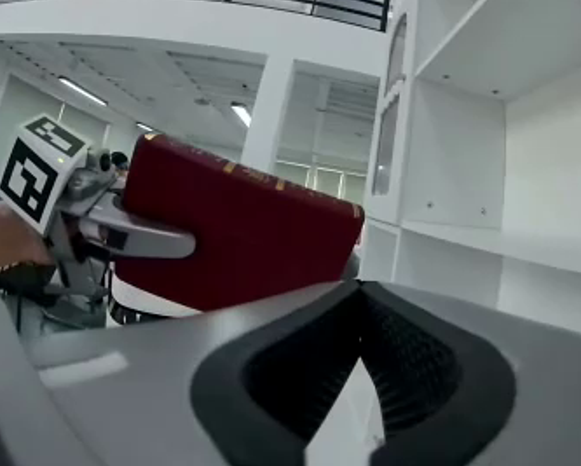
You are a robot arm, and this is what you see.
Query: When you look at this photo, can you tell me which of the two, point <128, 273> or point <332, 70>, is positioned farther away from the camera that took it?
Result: point <332, 70>
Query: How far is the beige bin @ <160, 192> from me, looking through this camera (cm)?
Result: not in view
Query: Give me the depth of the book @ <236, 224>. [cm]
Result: 25.1 centimetres
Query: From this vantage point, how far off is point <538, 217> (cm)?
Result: 35.2 centimetres
